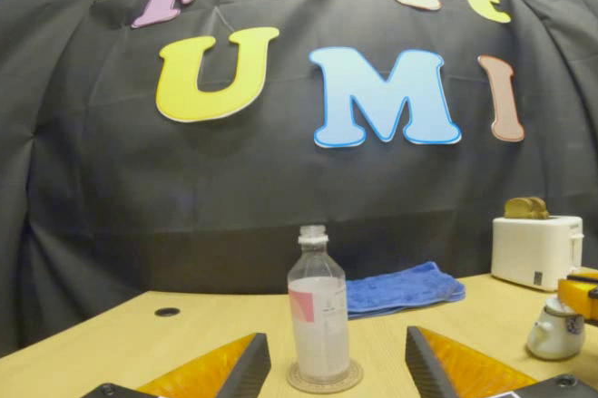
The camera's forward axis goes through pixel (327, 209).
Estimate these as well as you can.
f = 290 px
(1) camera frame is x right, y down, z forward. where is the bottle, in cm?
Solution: (-1.0, 10.0, 28.0)
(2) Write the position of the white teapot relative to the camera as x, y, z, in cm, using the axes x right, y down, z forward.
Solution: (26.6, 17.0, 22.5)
